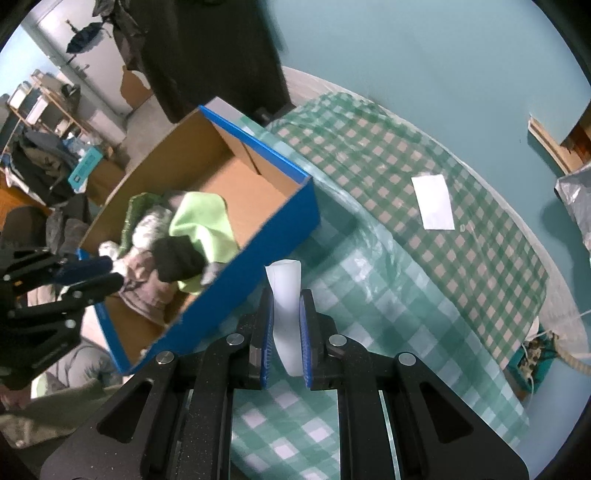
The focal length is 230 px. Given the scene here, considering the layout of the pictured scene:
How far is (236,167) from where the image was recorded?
355 millimetres

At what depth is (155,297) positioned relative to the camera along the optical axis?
266mm

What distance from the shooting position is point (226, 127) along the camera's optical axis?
26.3 cm

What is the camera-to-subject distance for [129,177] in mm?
265

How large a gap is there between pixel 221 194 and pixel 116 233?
0.630ft

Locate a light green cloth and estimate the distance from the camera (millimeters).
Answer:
(200, 218), 303 millimeters

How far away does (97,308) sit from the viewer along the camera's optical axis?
212 mm

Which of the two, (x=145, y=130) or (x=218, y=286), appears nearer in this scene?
(x=218, y=286)

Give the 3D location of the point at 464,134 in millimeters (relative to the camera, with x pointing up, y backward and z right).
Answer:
(311, -470, 531)

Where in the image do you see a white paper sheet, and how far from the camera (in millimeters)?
[434, 203], 569 millimeters

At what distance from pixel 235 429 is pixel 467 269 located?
26.98 inches

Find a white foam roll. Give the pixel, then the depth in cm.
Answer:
[286,295], 11.3 cm

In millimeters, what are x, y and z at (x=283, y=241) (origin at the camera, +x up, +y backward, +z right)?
(-2, -243, -2)

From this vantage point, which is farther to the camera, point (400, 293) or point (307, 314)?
point (400, 293)

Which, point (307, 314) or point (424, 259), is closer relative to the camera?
point (307, 314)

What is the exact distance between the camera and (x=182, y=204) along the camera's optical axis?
30.5 cm

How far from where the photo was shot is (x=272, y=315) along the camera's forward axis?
0.344 ft

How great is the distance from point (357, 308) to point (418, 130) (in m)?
0.684

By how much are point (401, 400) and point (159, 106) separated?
2576 millimetres

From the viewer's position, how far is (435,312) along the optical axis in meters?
0.230
